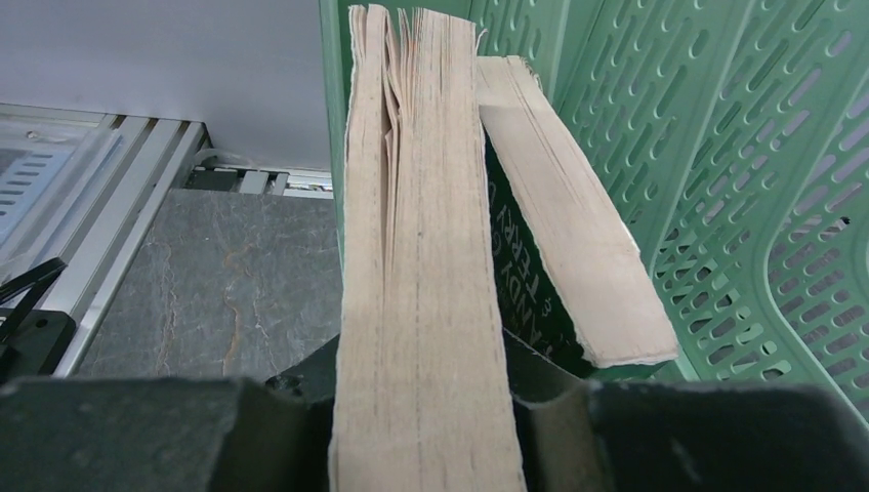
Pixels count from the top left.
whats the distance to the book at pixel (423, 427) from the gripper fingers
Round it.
The fingertips are 9 cm from the book at pixel (423, 427).
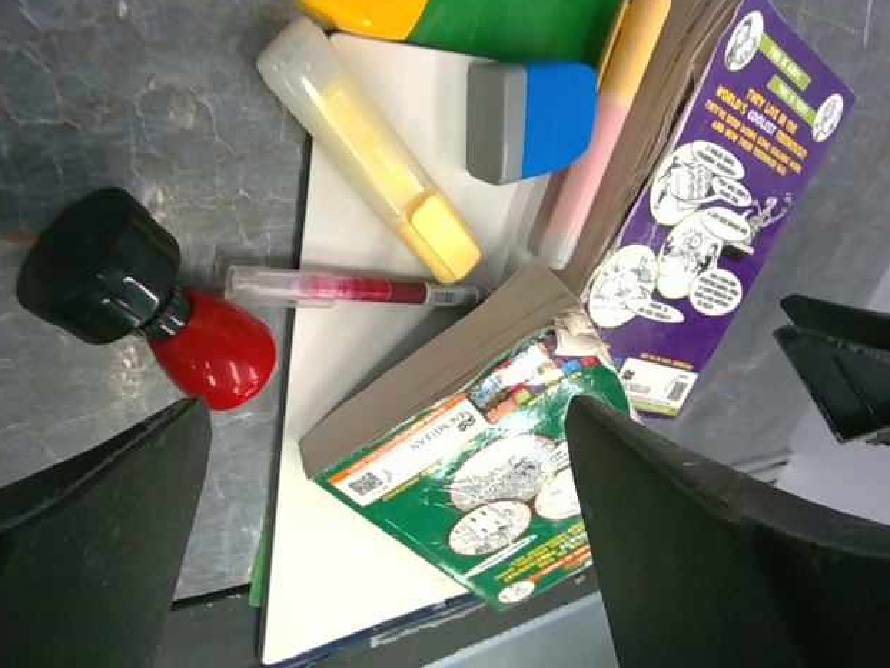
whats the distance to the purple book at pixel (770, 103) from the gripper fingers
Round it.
The fingertips are 25 cm from the purple book at pixel (770, 103).
